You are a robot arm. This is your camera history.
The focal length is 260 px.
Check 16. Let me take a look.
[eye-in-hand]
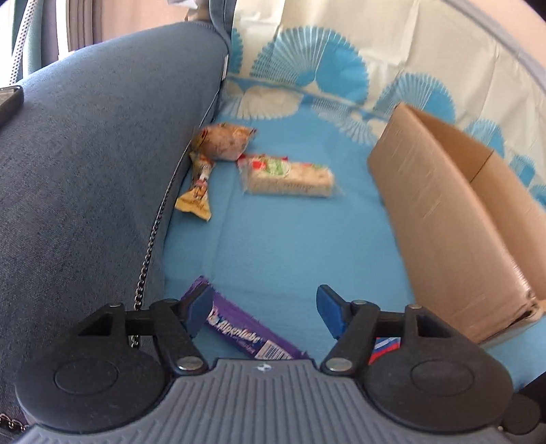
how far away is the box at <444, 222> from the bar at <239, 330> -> 230 mm
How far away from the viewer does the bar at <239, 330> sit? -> 179 mm
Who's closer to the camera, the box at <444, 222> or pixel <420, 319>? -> Pixel <420, 319>
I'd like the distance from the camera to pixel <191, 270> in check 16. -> 233 mm
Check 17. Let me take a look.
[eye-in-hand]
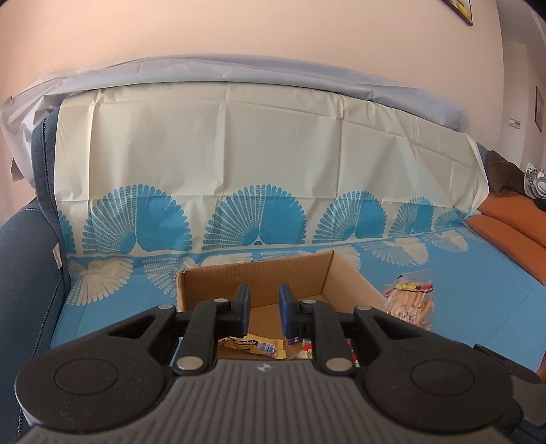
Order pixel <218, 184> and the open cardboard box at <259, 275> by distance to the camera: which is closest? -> The open cardboard box at <259, 275>
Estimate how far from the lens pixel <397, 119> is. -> 707 mm
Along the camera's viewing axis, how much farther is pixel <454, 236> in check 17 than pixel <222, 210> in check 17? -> 259 mm
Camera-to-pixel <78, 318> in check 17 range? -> 381 mm
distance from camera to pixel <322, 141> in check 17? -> 632 mm
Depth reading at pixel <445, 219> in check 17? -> 895 mm
